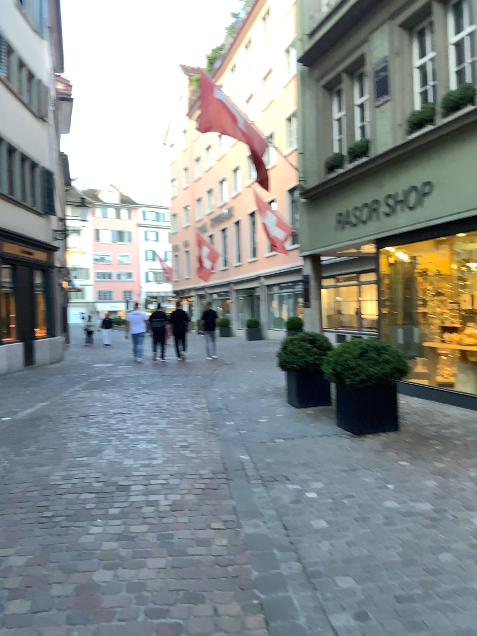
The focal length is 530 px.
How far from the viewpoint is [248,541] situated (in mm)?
3035

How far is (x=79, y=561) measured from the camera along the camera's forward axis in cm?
275

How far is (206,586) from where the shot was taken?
2543 millimetres

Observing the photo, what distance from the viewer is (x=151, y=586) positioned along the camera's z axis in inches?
99.5

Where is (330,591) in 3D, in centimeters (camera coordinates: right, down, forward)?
(44, 132, 250)

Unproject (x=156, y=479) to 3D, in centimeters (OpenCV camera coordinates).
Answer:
(-62, 129, 406)

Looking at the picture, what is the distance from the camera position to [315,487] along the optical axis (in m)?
3.91

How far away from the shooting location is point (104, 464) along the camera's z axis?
440cm

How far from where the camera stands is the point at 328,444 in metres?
4.93

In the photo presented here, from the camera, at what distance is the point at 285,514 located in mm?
3430

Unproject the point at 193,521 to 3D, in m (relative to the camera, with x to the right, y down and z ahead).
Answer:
(-0.27, 1.31, 3.30)

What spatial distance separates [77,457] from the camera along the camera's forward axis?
459 cm

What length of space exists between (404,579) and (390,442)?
2.50 meters

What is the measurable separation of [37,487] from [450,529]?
9.29ft
